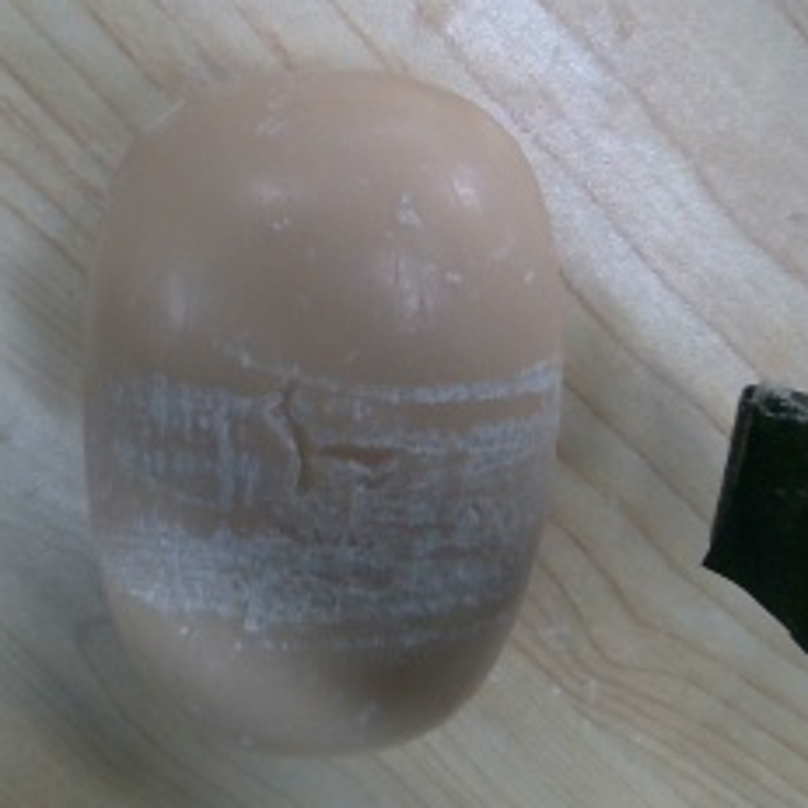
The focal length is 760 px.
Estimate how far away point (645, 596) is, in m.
0.12
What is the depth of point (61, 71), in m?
0.10
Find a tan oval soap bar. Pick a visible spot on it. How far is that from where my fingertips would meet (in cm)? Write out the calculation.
Where the fingertips would meet: at (359, 432), depth ≈ 11.2 cm
Tan oval soap bar: at (330, 299), depth ≈ 7.2 cm
Forward = object depth - fingertip depth = 7.2 - 11.2 = -4.0 cm
Right of the fingertips ≈ -0.6 cm
Down from the fingertips ≈ -1.5 cm
Total distance = sqrt(forward^2 + right^2 + down^2) = sqrt((-4.0)^2 + (-0.6)^2 + (-1.5)^2) = 4.3 cm
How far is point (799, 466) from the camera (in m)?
0.07
